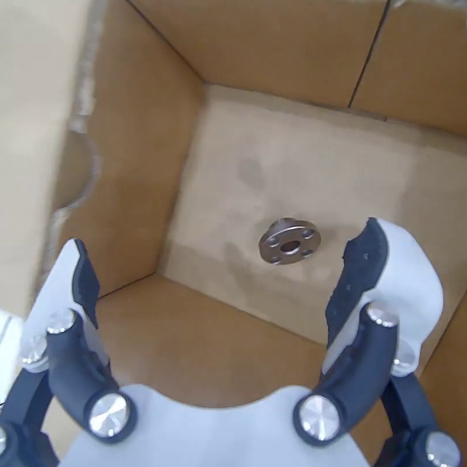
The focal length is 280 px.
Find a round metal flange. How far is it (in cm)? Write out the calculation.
Pixel: (290, 240)
Opposite edges: (259, 245), (319, 235)
Span in the image = sqrt((319 - 259)**2 + (245 - 235)**2) = 61 px
True span ~ 5.4 cm
Distance = focal length * true span / span in the image = 280 * 5.4 / 61 = 24.8 cm
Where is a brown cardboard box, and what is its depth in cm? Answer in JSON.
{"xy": [85, 102], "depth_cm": 16.0}
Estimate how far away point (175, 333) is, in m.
0.225
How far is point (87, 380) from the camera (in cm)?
6.6
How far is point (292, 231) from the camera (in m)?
0.238
